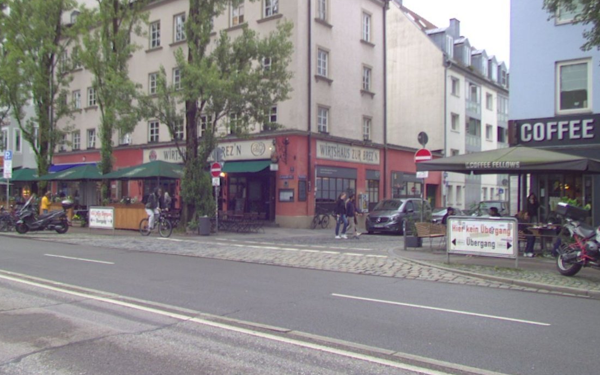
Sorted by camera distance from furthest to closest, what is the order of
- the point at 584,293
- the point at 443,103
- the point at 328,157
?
the point at 443,103 > the point at 328,157 > the point at 584,293

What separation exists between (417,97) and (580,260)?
111ft

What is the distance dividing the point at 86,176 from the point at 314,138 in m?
11.8

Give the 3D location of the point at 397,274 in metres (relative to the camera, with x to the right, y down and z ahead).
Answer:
(1.99, 1.74, 11.52)

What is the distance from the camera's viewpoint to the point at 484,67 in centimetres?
5102

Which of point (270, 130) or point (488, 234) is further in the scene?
point (270, 130)

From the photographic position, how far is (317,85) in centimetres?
2844

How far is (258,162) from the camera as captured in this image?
2798cm

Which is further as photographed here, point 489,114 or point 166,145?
point 489,114

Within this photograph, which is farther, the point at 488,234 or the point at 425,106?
the point at 425,106

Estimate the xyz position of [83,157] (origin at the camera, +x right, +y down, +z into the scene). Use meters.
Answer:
(-15.68, -2.12, 37.87)

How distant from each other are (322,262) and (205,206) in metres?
10.6

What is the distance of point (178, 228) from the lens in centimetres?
2639

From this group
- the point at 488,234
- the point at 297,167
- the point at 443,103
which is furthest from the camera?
the point at 443,103

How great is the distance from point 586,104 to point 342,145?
11.9 metres

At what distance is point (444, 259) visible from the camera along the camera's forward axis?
13.5 metres

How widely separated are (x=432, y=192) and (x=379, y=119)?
1007 cm

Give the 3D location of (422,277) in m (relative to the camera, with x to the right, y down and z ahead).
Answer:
(2.38, 1.72, 11.07)

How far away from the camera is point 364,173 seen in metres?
32.4

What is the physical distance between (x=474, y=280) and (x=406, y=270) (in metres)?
1.64

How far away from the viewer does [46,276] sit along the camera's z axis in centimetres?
957

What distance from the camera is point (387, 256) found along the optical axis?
14.6 m

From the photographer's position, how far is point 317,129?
2863 centimetres
